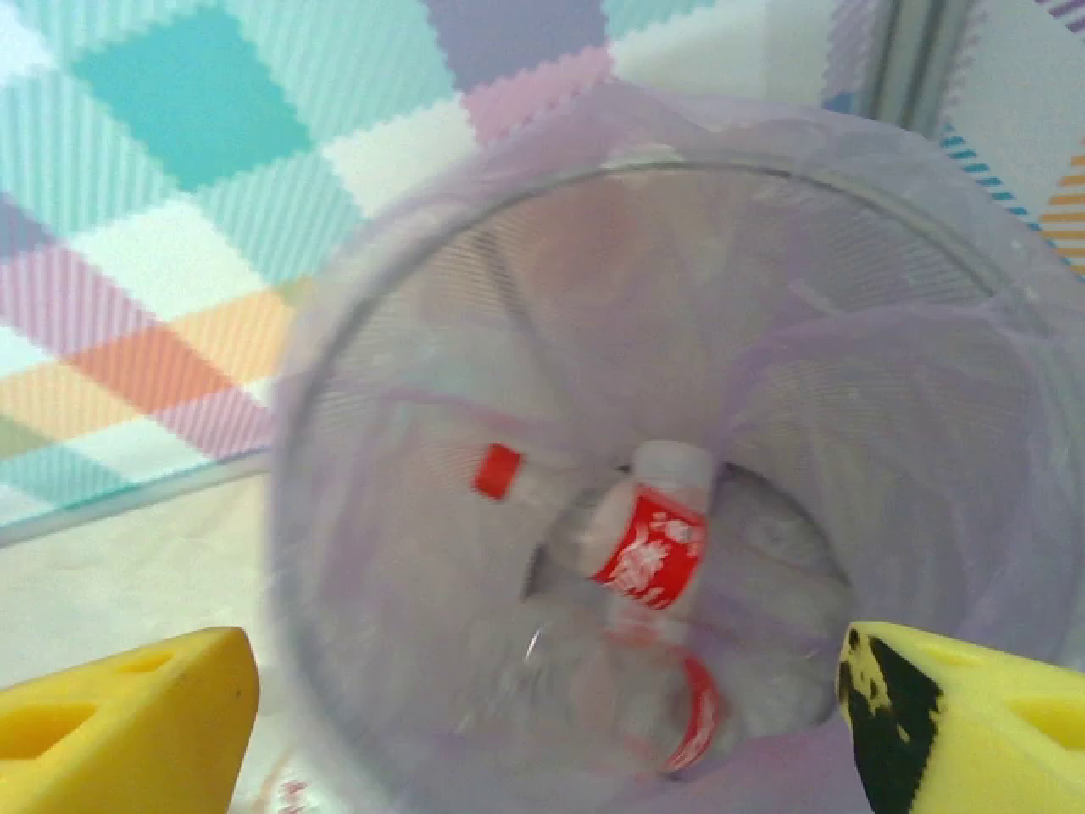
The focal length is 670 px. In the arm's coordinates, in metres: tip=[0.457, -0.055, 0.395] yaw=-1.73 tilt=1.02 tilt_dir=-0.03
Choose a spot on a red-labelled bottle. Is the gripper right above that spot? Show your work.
Red-labelled bottle: at (650, 546)
Going straight down, the gripper lands at: (671, 774)
Error right in the picture: about 0.005 m (measured parallel to the ground, though from here the point appears left of the landing spot)
Error up in the picture: about 0.103 m
Picture right, in the arm's axes = (cos(yaw), sin(yaw)) = (cos(-1.73), sin(-1.73)) = (-0.159, -0.987)
Picture up, in the arm's axes = (-sin(yaw), cos(yaw)) = (0.987, -0.159)
Move = error right * picture right + error up * picture up = 0.005 * (-0.159, -0.987) + 0.103 * (0.987, -0.159) = (0.101, -0.021) m
Target = tip + move = (0.457, -0.055) + (0.101, -0.021) = (0.558, -0.076) m
Length of the move = sqrt(0.101^2 + (-0.021)^2) = 0.103 m
Lined up (within 0.02 m)? 0.103 >= 0.02, so no
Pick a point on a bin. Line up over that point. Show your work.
Bin: at (348, 323)
Going straight down, the gripper lands at: (671, 774)
Error right in the picture: about -0.098 m
Error up in the picture: about 0.149 m
Picture right, in the arm's axes = (cos(yaw), sin(yaw)) = (cos(-1.73), sin(-1.73)) = (-0.159, -0.987)
Picture up, in the arm's axes = (-sin(yaw), cos(yaw)) = (0.987, -0.159)
Move = error right * picture right + error up * picture up = -0.098 * (-0.159, -0.987) + 0.149 * (0.987, -0.159) = (0.163, 0.073) m
Target = tip + move = (0.457, -0.055) + (0.163, 0.073) = (0.620, 0.018) m
Length of the move = sqrt(0.163^2 + 0.073^2) = 0.179 m
Lined up already (within 0.02 m)? 0.179 >= 0.02, so no
